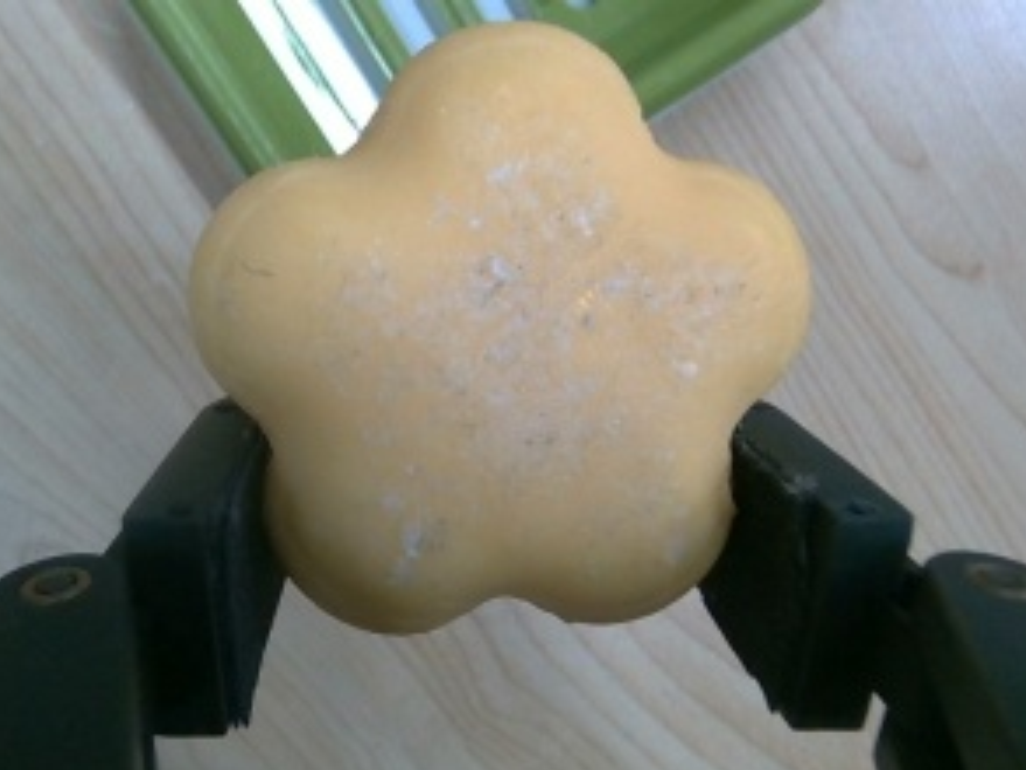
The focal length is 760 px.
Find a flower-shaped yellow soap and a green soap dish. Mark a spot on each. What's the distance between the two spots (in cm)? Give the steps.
Flower-shaped yellow soap: at (498, 295), depth ~ 6.8 cm
Green soap dish: at (285, 61), depth ~ 12.8 cm
Difference across the image ~ 5.9 cm
Depth difference = 12.8 - 6.8 = 6.0 cm
Distance = sqrt(difference across the image**2 + depth difference**2) = sqrt(5.9**2 + 6.0**2) = 8.4 cm
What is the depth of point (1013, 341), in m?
0.20
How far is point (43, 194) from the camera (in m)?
0.15
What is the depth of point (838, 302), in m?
0.18
